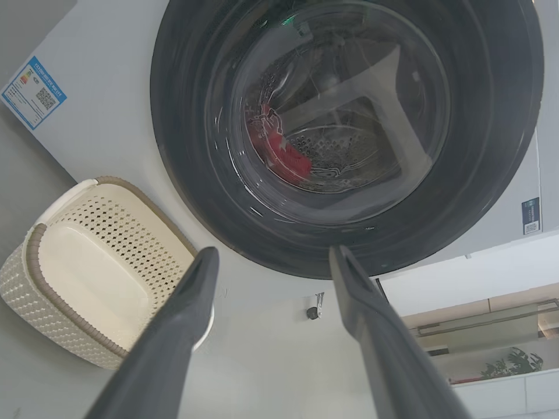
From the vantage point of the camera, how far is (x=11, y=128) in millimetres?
413

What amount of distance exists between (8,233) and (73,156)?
5.47 inches

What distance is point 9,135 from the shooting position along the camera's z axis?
16.09 inches

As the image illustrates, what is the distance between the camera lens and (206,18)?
0.30 meters

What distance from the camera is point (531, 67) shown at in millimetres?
269

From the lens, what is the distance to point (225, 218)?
0.43m

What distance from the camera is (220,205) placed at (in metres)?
0.42

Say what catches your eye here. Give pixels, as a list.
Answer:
- glass (283, 155)

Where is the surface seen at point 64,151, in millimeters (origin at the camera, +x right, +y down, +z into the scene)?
(-318, -86, 399)

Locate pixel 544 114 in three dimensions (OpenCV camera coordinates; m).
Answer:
(0.307, -0.110, 0.329)

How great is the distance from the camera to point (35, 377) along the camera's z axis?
0.36 m

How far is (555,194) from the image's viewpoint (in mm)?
381
